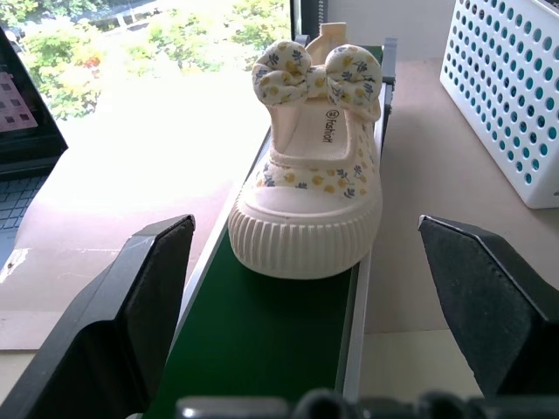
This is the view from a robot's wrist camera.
How far back from the lens is the cream shoe? Write 'skip' for anything that's not in the picture.
=> 14.4 centimetres.
